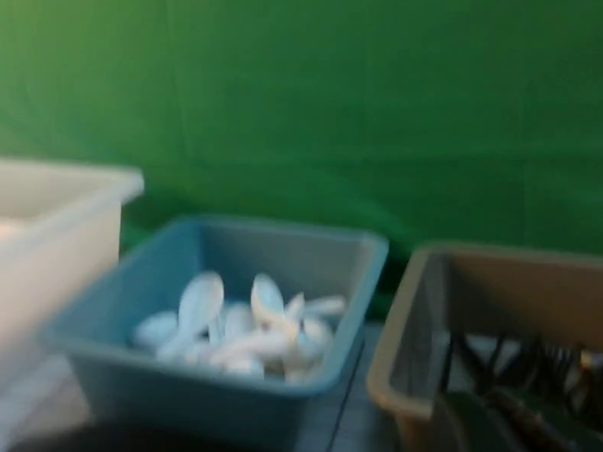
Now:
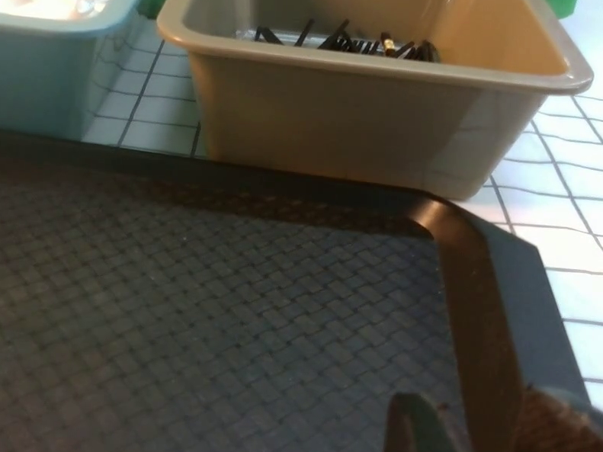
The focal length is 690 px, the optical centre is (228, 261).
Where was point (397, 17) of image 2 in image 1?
[591, 331]
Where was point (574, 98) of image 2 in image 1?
out of view
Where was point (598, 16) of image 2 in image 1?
out of view
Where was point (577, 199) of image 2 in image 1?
out of view
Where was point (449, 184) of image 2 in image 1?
out of view
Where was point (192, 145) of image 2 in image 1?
out of view
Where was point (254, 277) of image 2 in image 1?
out of view
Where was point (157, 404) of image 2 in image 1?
out of view
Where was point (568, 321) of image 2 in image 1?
out of view
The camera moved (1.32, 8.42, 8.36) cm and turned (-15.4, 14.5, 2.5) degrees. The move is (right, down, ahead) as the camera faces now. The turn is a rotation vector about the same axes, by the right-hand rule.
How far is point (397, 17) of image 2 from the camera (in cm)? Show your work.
Match in image 1: (591, 331)
Lens distortion: small
Without the rotation = (591, 331) rotated by (15.4, -14.5, -2.5) degrees = (391, 134)
Disparity in y = 134 - 17 = 117 px
Pixels from centre = 134 - 261 = -127 px
Depth = (focal length * move down - pixels from centre * move ahead) / disparity = (690 * 8.42 - (-127) * 8.36) / 117 = (5809.8 - (-1061.72)) / 117 = 6871.52 / 117 = 58.7 cm
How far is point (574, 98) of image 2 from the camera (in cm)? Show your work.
Match in image 1: out of view, so can't triangulate
Depth by eye ~ 54.9 cm
